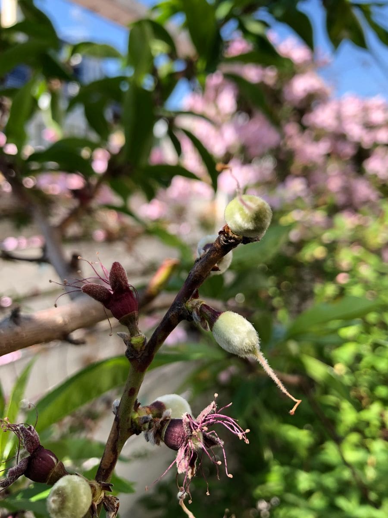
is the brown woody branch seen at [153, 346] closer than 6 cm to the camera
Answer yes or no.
no
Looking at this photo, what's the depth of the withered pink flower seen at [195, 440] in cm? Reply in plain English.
9.9 cm.
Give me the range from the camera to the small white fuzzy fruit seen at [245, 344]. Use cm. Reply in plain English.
I'd say 8.8 cm.
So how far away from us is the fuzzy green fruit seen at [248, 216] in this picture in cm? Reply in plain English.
Somewhere near 8.2 cm.
